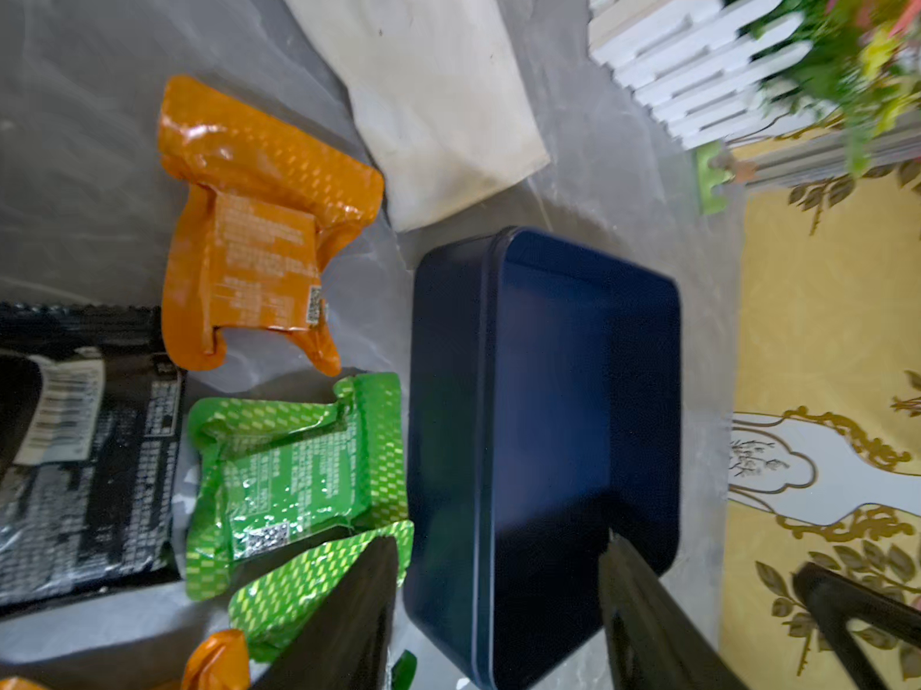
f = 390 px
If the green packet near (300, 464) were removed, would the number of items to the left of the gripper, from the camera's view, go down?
yes
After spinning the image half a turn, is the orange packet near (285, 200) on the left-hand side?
no
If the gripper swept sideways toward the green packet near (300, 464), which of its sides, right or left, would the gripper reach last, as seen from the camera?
left
